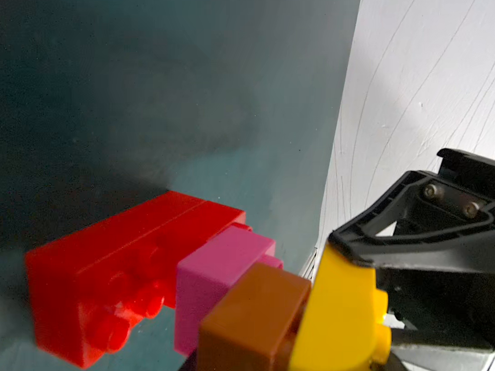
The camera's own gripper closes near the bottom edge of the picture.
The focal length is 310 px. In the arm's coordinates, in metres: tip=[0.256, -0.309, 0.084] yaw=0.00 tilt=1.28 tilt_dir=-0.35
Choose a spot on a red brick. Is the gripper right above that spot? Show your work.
Red brick: pixel (106, 283)
Going straight down, the gripper lands at: (185, 325)
Gap right in the image ≈ -0.003 m
Gap up in the image ≈ 0.021 m
Image right, in the arm's axes = (cos(yaw), sin(yaw)) = (cos(0.00), sin(0.00)) = (1.000, 0.000)
Image up, in the arm's axes = (-sin(yaw), cos(yaw)) = (0.000, 1.000)
Move = gap right × image right + gap up × image up = -0.003 × (1.000, 0.000) + 0.021 × (0.000, 1.000) = (-0.003, 0.021) m
Target = tip + move = (0.256, -0.309) + (-0.003, 0.021) = (0.253, -0.288) m
Distance to move = √((-0.003)² + 0.021²) = 0.021 m
Lined up (within 0.02 m)? 0.021 ≥ 0.02, so no
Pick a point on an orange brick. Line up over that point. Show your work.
Orange brick: pixel (249, 344)
Going straight down, the gripper lands at: (185, 325)
Gap right in the image ≈ -0.008 m, after correcting for the viewing angle (in raw pixels, the point is right of the landing spot)
Gap up in the image ≈ 0.030 m, after correcting for the viewing angle (in raw pixels, the point is below the landing spot)
Image right, in the arm's axes = (cos(yaw), sin(yaw)) = (cos(0.00), sin(0.00)) = (1.000, 0.000)
Image up, in the arm's axes = (-sin(yaw), cos(yaw)) = (0.000, 1.000)
Move = gap right × image right + gap up × image up = -0.008 × (1.000, 0.000) + 0.030 × (0.000, 1.000) = (-0.008, 0.030) m
Target = tip + move = (0.256, -0.309) + (-0.008, 0.030) = (0.248, -0.279) m
Distance to move = √((-0.008)² + 0.030²) = 0.031 m
Already lined up (within 0.02 m)? 0.031 ≥ 0.02, so no
